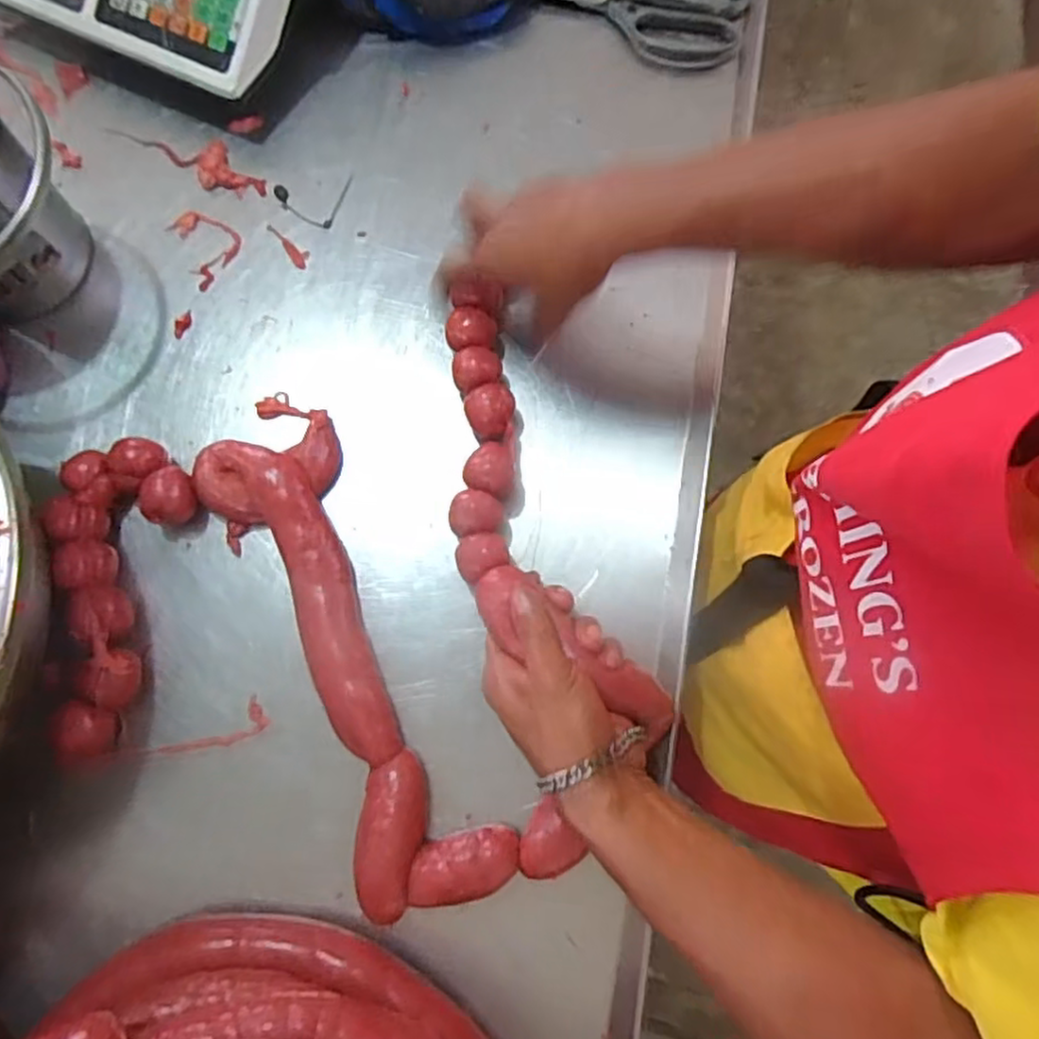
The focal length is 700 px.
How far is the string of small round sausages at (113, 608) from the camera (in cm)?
45.5
